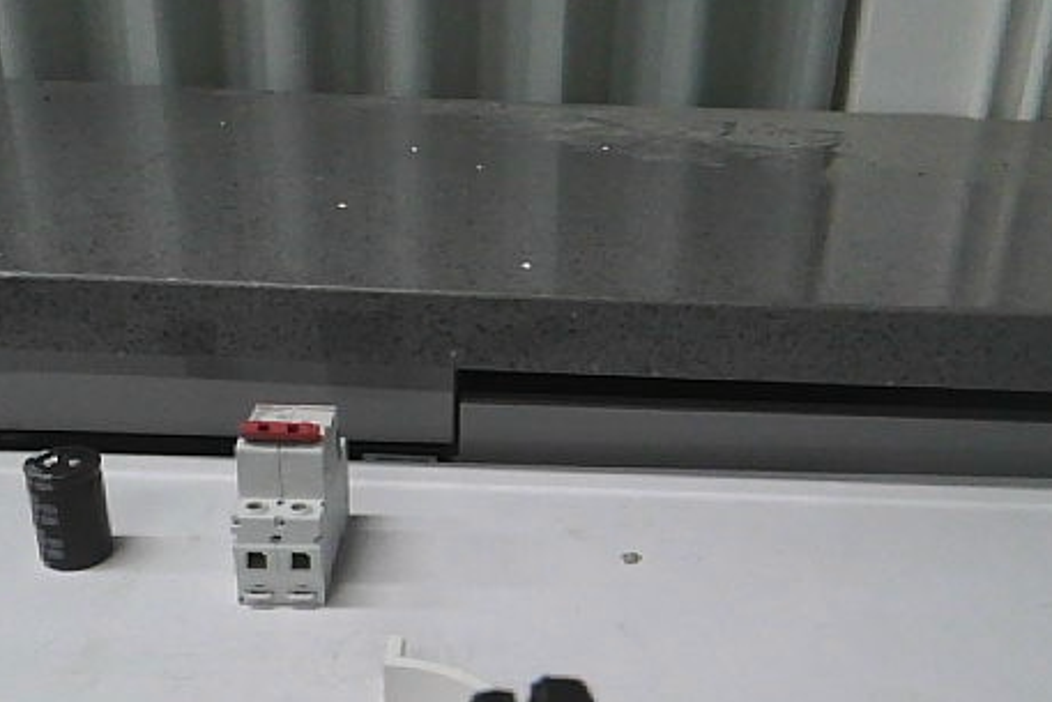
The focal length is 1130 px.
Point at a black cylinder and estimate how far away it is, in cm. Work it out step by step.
Position in the image: (63, 477)
Edges: (59, 447), (77, 570)
Size in the image = sqrt((77 - 59)^2 + (570 - 447)^2) = 124 px
Physical size: about 5.3 cm
Distance from the camera = focal length * physical size / size in the image = 1130 * 5.3 / 124 = 48.3 cm
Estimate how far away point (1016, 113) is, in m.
1.070
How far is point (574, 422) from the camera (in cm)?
58.5
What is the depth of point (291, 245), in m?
0.595
